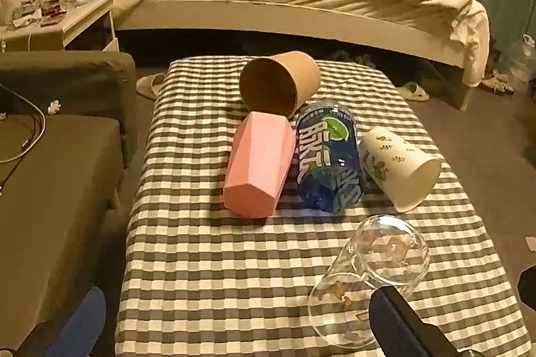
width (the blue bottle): 6.0 cm
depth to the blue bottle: 28.9 cm
